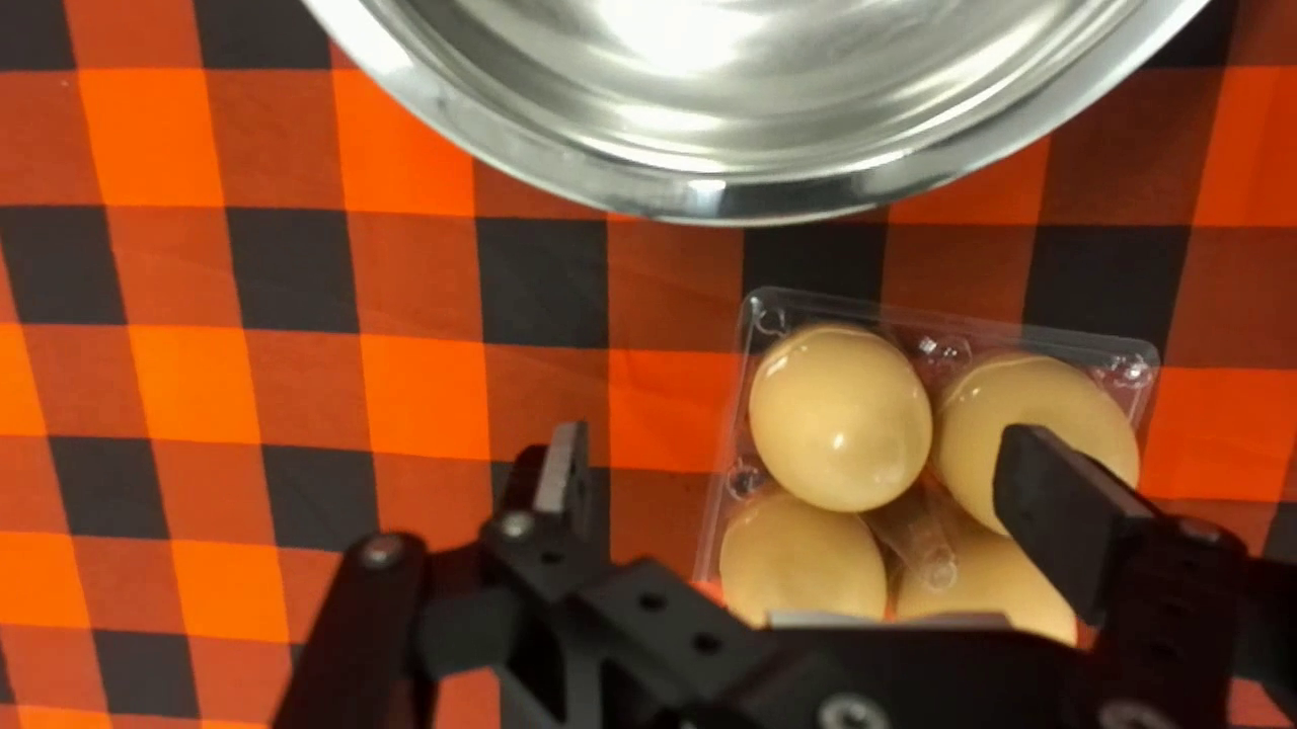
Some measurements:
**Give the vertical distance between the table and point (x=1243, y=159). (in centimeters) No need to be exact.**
0 cm

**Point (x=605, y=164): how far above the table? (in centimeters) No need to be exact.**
8 cm

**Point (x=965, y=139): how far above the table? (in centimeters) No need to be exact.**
8 cm

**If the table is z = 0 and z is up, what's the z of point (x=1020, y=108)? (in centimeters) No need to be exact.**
7 cm

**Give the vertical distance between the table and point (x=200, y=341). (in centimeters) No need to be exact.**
0 cm

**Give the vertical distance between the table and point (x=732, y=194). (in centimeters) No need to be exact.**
8 cm

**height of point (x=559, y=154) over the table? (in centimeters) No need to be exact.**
8 cm

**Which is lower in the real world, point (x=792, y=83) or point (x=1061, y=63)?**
point (x=792, y=83)

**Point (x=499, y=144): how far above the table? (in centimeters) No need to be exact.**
7 cm

